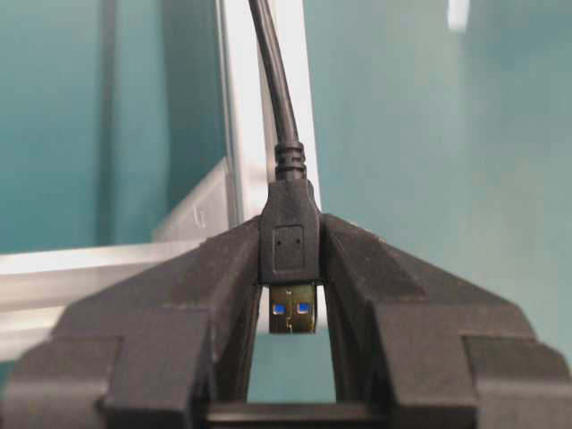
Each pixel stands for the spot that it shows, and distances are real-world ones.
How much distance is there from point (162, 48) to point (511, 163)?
6.33 inches

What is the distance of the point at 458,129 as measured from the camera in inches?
9.92

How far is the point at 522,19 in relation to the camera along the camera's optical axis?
0.264 m

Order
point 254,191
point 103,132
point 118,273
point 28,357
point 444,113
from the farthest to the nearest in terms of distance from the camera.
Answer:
point 444,113 > point 103,132 > point 254,191 > point 118,273 > point 28,357

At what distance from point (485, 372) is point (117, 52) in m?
0.191

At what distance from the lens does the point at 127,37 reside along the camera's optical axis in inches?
8.99

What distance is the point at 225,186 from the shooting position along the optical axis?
0.210 m

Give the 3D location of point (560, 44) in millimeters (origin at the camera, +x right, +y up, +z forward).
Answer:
(135, 79, 267)

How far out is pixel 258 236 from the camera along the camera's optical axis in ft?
0.412

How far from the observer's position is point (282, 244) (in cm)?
12.6

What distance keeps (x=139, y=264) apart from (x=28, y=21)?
0.144 metres

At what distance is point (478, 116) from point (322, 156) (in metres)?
0.076

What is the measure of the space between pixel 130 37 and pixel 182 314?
0.592ft

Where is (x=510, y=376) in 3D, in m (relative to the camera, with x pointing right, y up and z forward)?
(0.037, -0.026, 0.089)

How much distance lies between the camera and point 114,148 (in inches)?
8.77

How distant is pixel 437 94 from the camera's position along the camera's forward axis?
252 mm

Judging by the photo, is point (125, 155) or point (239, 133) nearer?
point (239, 133)

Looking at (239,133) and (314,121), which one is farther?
(314,121)

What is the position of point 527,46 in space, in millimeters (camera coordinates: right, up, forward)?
(117, 76, 264)

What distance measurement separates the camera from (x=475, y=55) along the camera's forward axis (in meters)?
0.257

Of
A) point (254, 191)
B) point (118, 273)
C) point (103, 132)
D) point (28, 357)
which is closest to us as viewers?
point (28, 357)

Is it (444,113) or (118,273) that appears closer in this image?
(118,273)

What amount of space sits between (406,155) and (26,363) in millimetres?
189
